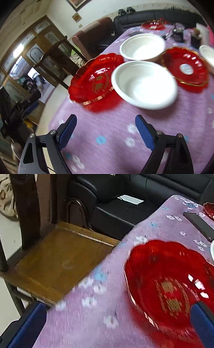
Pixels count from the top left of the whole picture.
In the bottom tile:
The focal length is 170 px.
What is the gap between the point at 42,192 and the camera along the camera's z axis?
1.17 meters

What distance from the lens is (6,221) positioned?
4.955 feet

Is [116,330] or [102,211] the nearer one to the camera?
[116,330]

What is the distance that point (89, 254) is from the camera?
713 millimetres

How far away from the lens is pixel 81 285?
25.9 cm

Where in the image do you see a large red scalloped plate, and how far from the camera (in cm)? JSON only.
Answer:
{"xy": [174, 290], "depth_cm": 26.8}

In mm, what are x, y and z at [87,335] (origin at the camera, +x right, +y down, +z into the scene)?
(-26, 93, 200)

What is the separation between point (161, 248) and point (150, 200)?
1.25 m

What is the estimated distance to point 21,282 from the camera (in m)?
0.55

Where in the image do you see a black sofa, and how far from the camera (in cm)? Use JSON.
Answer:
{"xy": [174, 181], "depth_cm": 130.3}

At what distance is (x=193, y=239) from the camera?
433 millimetres

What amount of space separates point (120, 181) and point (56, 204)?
860 mm

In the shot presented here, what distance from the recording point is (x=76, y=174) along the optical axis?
3.966ft

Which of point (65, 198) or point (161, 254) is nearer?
point (161, 254)

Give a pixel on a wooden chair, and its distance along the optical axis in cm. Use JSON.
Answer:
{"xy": [52, 259], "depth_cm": 65.3}

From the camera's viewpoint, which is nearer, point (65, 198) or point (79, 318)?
point (79, 318)

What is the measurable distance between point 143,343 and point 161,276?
0.401ft

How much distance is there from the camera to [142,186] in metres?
1.40

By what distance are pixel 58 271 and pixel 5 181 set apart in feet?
4.39

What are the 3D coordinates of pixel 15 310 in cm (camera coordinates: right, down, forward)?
(-57.9, 31.2, 93.1)
